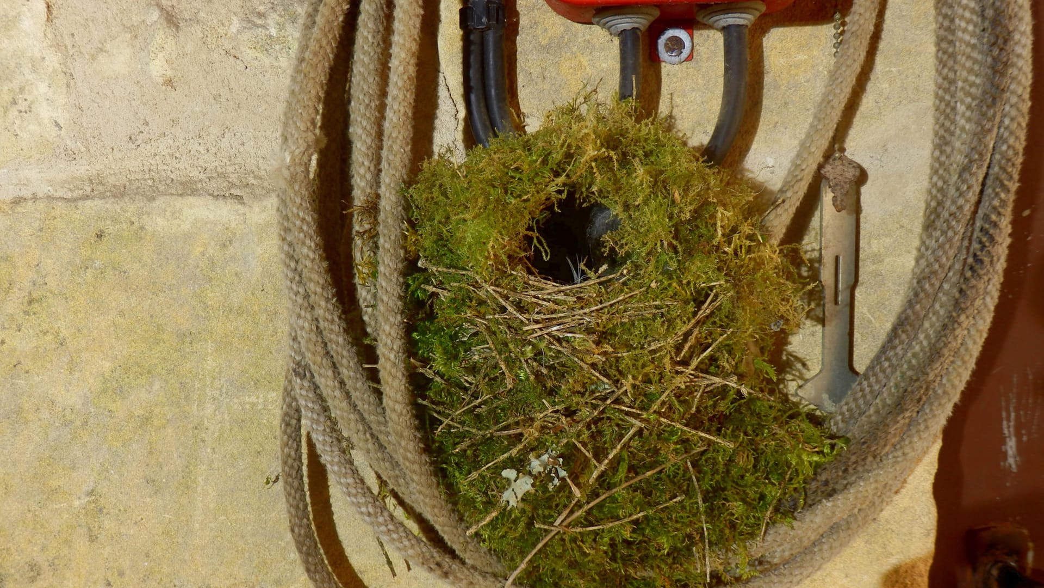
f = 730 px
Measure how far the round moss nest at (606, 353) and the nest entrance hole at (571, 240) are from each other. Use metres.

Straight line: 0.061m.

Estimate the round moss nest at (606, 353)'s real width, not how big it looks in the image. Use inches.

The round moss nest at (606, 353): about 5.3in.

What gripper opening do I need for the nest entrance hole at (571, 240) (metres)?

Probably around 0.036m.

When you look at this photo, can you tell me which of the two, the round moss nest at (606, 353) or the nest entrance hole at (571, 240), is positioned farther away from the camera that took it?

I think the nest entrance hole.

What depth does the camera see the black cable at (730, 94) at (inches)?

10.5in or so.

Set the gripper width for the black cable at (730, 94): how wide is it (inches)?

The black cable at (730, 94): about 0.4in.

